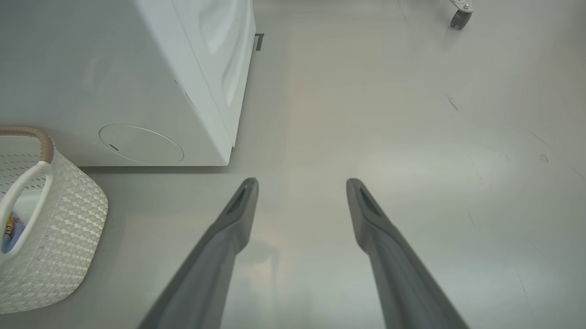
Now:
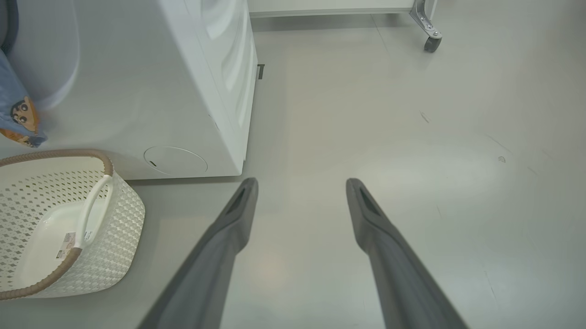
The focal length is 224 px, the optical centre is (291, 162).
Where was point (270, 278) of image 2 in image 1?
[258, 300]
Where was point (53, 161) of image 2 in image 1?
out of view
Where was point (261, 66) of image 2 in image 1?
[259, 35]
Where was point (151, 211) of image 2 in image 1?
[115, 204]
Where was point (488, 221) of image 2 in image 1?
[530, 235]
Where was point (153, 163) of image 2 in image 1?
[113, 147]
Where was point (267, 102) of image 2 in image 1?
[265, 78]
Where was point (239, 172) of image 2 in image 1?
[225, 162]
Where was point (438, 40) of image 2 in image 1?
[469, 14]
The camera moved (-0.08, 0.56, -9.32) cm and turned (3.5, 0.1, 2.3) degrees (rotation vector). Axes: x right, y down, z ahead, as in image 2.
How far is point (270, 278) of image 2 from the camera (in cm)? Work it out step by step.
Same point in image 1: (258, 300)
Lens distortion: small
Without the rotation = (258, 300) rotated by (-3.5, -0.1, -2.3) degrees = (262, 321)
Disparity in y = 321 − 278 = 43 px
Pixels from centre = 321 − 162 = 159 px
Depth = (focal length × move down − pixels from centre × move ahead) ÷ disparity = (224 × 0.56 − 159 × (-9.32)) ÷ 43 = (125.44 − (-1481.88)) ÷ 43 = 1607.32 ÷ 43 = 37.4 cm
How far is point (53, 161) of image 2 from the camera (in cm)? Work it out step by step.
Same point in image 1: out of view, so can't triangulate
Depth by eye ≈ 37.5 cm
